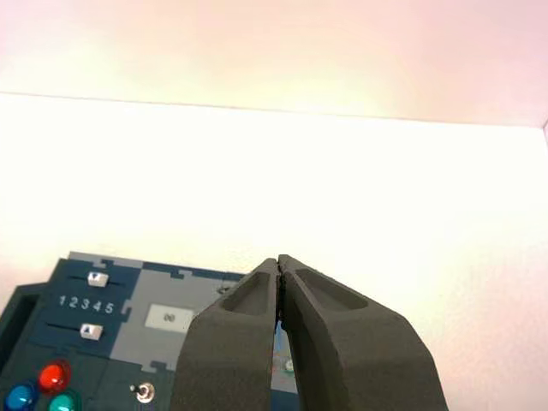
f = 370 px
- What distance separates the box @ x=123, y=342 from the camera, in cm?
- 36.7cm
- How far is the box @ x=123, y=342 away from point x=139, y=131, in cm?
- 41.3cm
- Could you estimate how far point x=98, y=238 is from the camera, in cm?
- 53.7cm
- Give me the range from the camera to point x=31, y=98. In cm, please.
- 74.0cm
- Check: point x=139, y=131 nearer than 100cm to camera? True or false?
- true
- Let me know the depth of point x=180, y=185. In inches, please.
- 22.9in
